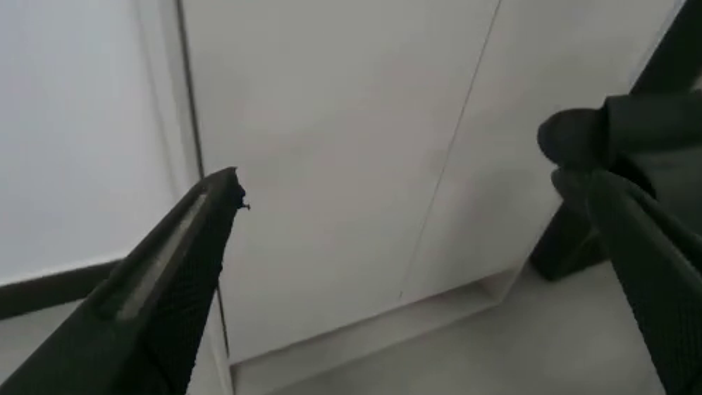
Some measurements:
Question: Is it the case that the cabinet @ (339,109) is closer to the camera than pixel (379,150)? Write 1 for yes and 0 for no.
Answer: 1

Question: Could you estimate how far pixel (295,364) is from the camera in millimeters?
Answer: 753 millimeters.

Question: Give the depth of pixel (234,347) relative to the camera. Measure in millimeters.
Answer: 586 millimeters.

